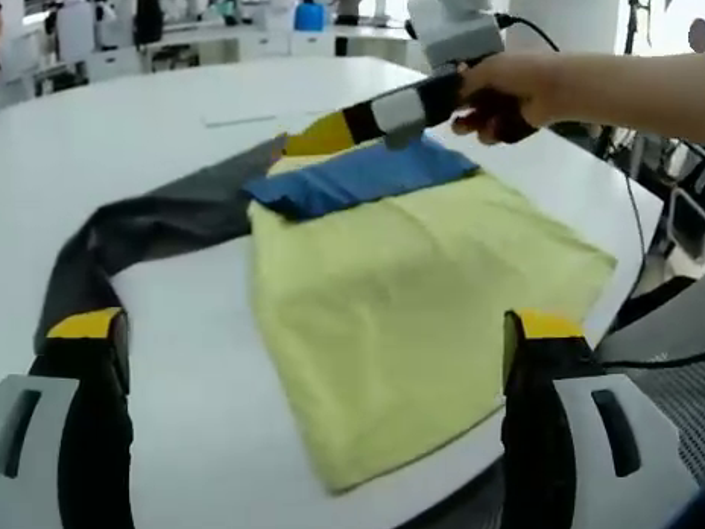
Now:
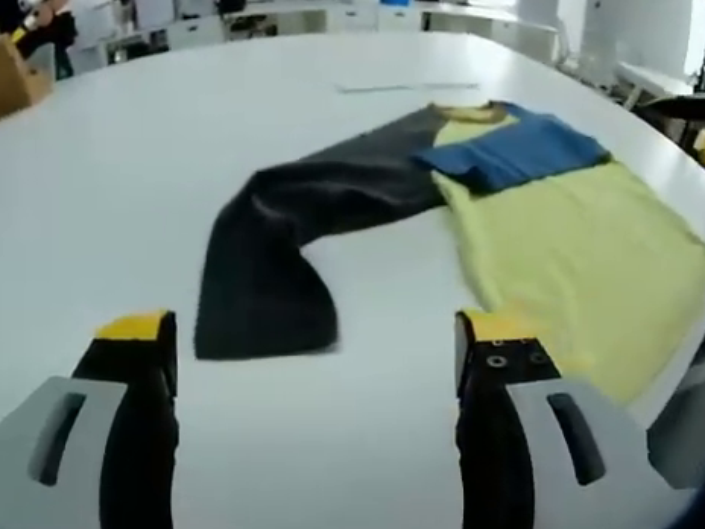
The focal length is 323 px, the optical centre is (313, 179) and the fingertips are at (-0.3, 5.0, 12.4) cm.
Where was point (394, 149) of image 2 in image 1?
[227, 180]
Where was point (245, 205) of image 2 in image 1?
[84, 237]
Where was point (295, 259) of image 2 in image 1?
[104, 285]
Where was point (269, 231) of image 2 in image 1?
[89, 260]
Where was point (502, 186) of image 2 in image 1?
[322, 211]
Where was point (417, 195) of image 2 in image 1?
[225, 225]
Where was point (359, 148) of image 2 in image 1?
[194, 181]
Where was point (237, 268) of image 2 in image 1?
[68, 293]
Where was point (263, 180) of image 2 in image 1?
[103, 214]
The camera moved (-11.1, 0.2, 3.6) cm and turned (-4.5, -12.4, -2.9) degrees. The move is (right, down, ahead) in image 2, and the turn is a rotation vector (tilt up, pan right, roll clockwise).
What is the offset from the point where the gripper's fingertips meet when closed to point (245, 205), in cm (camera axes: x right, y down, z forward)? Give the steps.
Same point in image 1: (84, 237)
Lens distortion: too large to triangulate
Estimated depth ≈ 26.7 cm
Right of the camera = (x − centre x) × depth / focal length = (245 − 313) × 26.7 / 323 = -5.6 cm
Down from the camera = (y − centre y) × depth / focal length = (205 − 179) × 26.7 / 323 = 2.1 cm
Offset = (right, down, depth) − fingertips = (-5.6, 2.1, 26.7) − (-0.3, 5.0, 12.4) = (-5.3, -2.9, 14.3) cm
If I closed now, would that point be between the fingertips? no
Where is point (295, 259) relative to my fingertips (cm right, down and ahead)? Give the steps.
Same point in image 1: (104, 285)
Lens distortion: too large to triangulate
Estimated depth ≈ 22.0 cm
Right of the camera = (x − centre x) × depth / focal length = (295 − 313) × 22.0 / 323 = -1.2 cm
Down from the camera = (y − centre y) × depth / focal length = (259 − 179) × 22.0 / 323 = 5.4 cm
Offset = (right, down, depth) − fingertips = (-1.2, 5.4, 22.0) − (-0.3, 5.0, 12.4) = (-0.9, 0.4, 9.6) cm
If I closed now, would that point be between the fingertips? no
